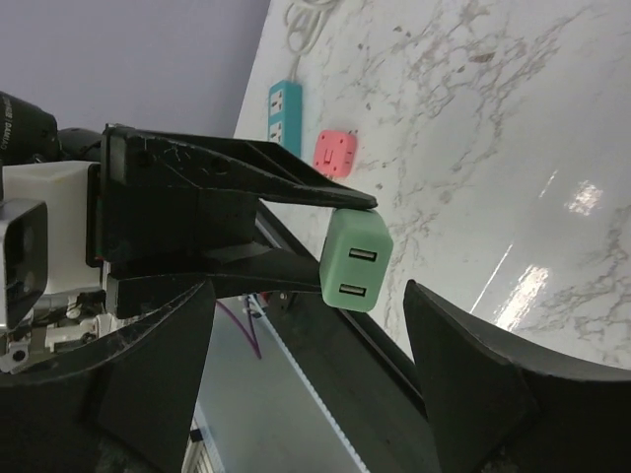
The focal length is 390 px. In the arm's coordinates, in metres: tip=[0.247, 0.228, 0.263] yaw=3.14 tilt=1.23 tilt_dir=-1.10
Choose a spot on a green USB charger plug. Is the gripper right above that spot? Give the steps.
Green USB charger plug: at (358, 245)
Spot straight below the gripper: (382, 289)
Gap right in the image ≈ -0.001 m
Gap up in the image ≈ 0.019 m
Image right, in the arm's axes = (cos(yaw), sin(yaw)) = (cos(3.14), sin(3.14)) = (-1.000, 0.002)
Image up, in the arm's axes = (-sin(yaw), cos(yaw)) = (-0.002, -1.000)
Move = gap right * image right + gap up * image up = -0.001 * (-1.000, 0.002) + 0.019 * (-0.002, -1.000) = (0.001, -0.019) m
New position = tip + move = (0.247, 0.228) + (0.001, -0.019) = (0.248, 0.209) m
Distance to move = sqrt(0.001^2 + (-0.019)^2) = 0.019 m
Lined up (within 0.02 m)? 0.019 < 0.02, so yes
